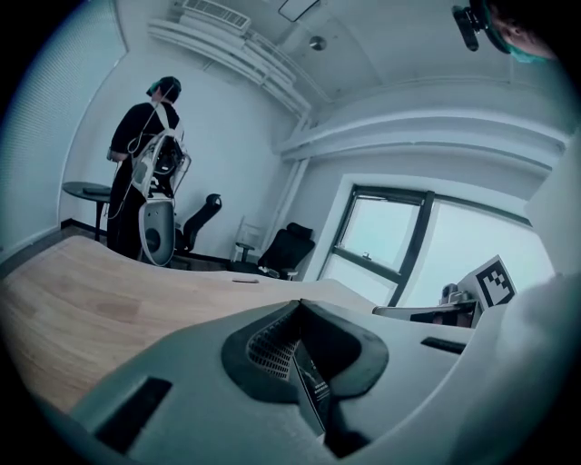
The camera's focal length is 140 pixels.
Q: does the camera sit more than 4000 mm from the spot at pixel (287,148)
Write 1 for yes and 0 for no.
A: 0
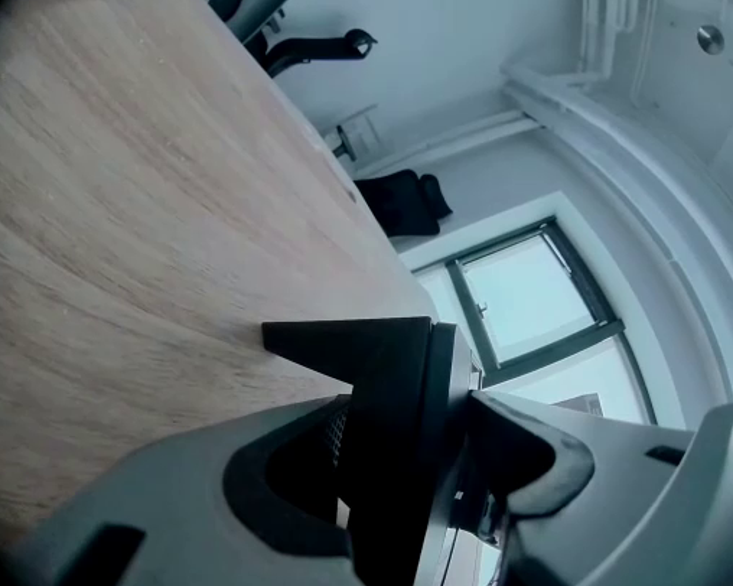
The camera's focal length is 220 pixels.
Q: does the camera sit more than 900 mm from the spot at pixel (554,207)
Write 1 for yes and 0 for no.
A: 1
